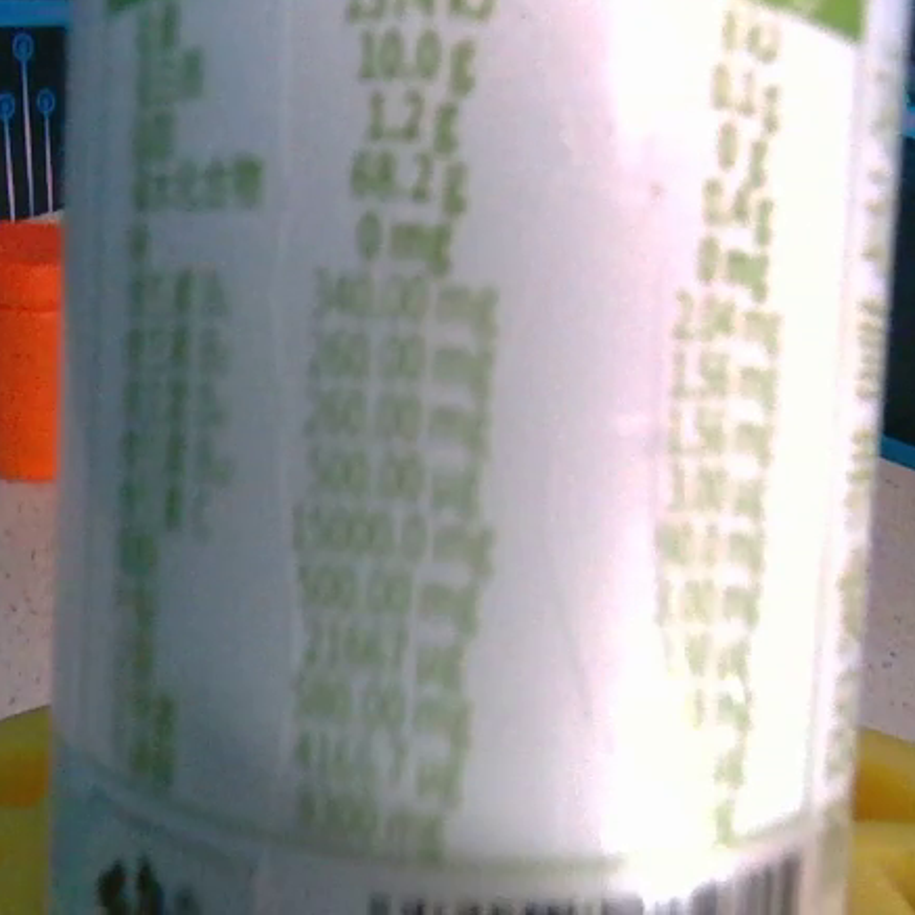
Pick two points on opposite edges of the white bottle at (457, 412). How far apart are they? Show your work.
Real size ≈ 5.4 cm
Edges: (65, 402), (881, 423)
Size in pixels = √((881 − 65)² + (423 − 402)²) = 816 px
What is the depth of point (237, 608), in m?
0.046
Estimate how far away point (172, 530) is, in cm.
4.7
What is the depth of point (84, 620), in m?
0.051
